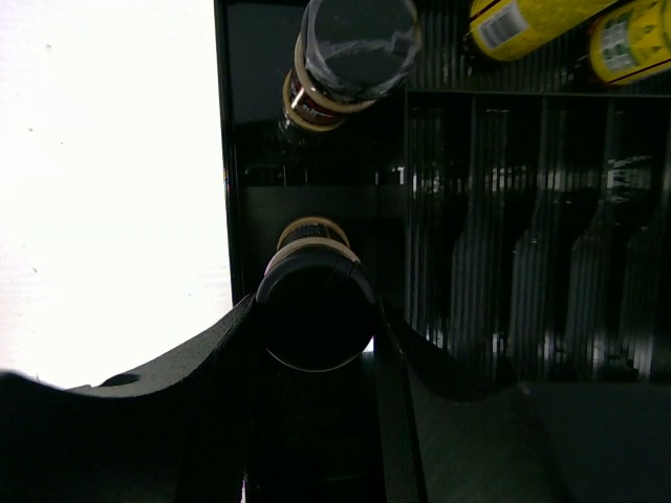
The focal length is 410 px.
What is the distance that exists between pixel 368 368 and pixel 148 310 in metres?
0.138

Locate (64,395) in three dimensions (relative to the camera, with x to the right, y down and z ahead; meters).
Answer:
(-0.027, 0.014, 0.041)

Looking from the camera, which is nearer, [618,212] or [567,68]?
[567,68]

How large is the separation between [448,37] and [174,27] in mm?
151

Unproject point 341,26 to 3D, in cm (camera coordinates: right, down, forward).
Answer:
(0.2, -7.2, 12.9)

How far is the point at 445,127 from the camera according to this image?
23.7 centimetres

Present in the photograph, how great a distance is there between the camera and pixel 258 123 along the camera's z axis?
0.228 meters

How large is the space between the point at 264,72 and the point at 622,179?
23.4 cm

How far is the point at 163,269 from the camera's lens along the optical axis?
0.234 metres

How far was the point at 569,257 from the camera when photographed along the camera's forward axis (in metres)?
0.267

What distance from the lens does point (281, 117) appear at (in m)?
0.229

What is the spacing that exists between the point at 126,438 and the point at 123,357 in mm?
213

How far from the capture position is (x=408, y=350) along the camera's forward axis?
0.094 m

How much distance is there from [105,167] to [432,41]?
194 mm

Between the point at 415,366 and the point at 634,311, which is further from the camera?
the point at 634,311

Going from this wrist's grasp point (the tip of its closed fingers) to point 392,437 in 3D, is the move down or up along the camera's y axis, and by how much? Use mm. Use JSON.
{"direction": "down", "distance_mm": 24}

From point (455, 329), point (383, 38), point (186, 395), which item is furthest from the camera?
point (455, 329)

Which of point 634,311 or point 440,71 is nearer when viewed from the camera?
point 440,71

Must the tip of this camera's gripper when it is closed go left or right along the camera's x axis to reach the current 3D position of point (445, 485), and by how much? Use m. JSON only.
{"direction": "right", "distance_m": 0.022}

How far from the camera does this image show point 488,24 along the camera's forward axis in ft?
0.700

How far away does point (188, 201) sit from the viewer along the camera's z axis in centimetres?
23.0

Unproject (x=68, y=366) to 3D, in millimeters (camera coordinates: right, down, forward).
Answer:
(-154, 65, 236)

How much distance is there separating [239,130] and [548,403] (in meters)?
0.221

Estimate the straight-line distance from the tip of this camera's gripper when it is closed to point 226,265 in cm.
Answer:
10.7

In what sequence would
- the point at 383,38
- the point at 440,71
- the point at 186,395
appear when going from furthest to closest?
1. the point at 440,71
2. the point at 383,38
3. the point at 186,395

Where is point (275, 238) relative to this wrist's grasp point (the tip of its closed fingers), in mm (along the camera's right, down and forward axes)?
(-28, -27, 91)

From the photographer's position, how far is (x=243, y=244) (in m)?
0.235
